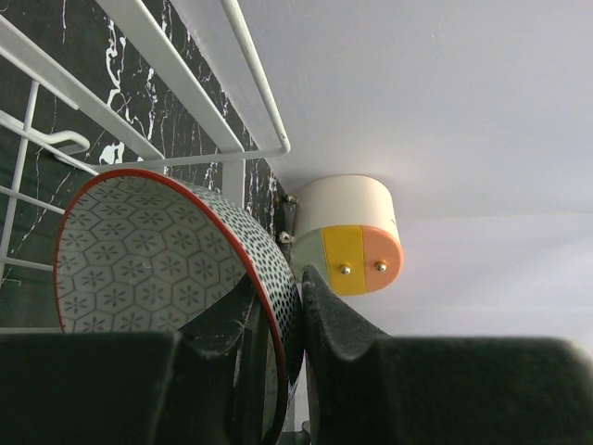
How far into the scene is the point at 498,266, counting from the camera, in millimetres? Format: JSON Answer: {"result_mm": 911}
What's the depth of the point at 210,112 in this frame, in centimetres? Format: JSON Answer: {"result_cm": 18.2}
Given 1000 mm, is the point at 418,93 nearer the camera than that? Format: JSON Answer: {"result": true}
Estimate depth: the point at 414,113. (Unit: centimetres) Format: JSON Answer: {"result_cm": 58.7}
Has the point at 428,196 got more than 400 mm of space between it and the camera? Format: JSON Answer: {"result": true}
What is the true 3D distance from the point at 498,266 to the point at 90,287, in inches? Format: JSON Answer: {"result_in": 38.3}
